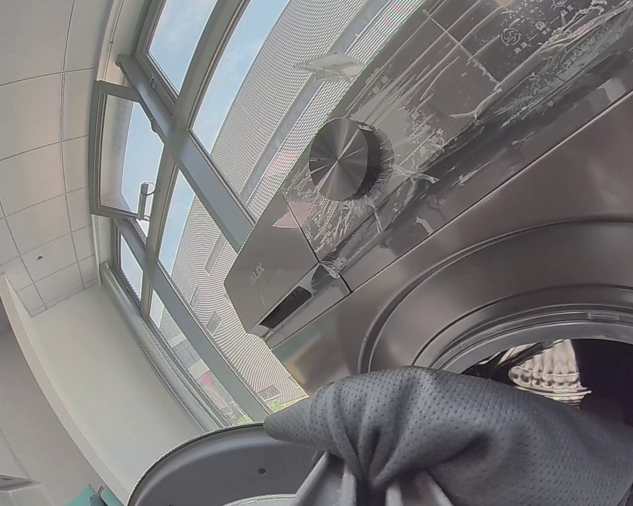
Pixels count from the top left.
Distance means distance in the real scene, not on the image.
The point at 135,71 lies at a distance from the point at 269,216 of about 2.2 meters.
Out of the point at 135,71 and the point at 259,268, the one further from the camera is the point at 135,71.
The camera is separated from the point at 248,36 by 1.2 meters.
